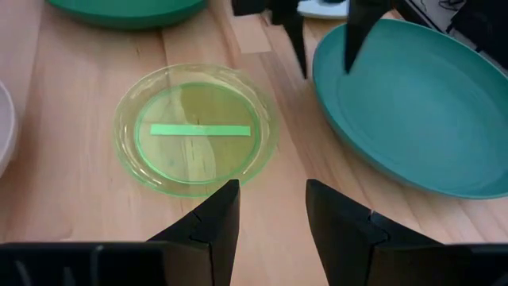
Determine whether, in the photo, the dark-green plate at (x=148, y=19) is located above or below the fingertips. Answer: above
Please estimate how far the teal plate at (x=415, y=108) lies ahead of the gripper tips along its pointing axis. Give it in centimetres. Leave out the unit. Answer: 21.4
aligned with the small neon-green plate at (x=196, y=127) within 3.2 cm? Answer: no
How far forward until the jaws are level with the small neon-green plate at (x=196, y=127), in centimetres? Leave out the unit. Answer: 15.2
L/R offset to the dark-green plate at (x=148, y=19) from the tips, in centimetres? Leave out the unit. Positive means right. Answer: -12.9
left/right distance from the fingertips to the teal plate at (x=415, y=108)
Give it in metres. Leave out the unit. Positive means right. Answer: 0.188
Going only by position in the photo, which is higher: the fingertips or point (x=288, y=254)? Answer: the fingertips
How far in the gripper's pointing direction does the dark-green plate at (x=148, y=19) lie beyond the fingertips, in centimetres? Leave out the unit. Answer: 22.7
